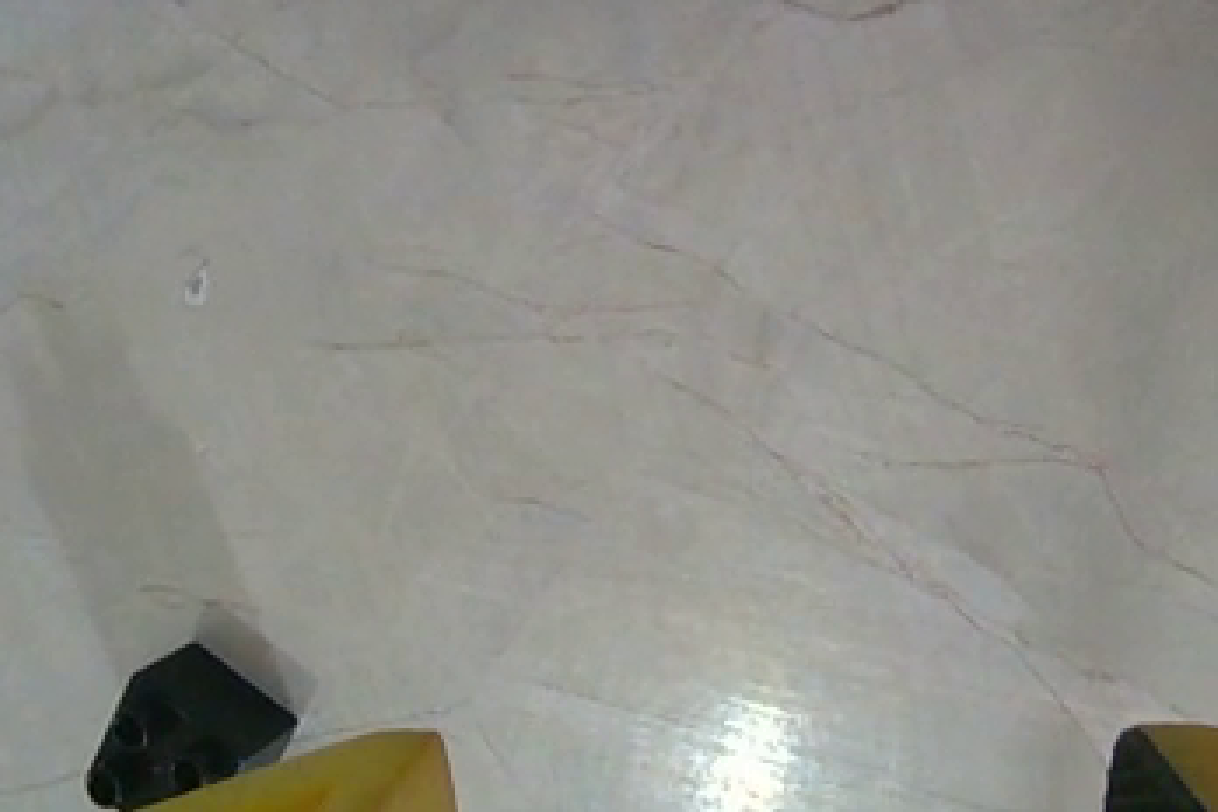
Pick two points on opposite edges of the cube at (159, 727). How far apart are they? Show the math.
Real size ≈ 3.6 cm
Edge pixels: (98, 750), (263, 691)
Size in pixels = sqrt((263 - 98)^2 + (750 - 691)^2) = 175 px
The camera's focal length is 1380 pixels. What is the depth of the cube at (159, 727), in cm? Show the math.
Distance from the camera = focal length * real size / size in pixels = 1380 * 3.6 / 175 = 28.4 cm
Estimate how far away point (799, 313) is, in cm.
25.6
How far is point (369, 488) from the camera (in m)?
0.289
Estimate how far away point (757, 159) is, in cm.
25.5
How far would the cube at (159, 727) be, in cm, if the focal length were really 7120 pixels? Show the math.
Distance from the camera = focal length * real size / size in pixels = 7120 * 3.6 / 175 = 146.5 cm
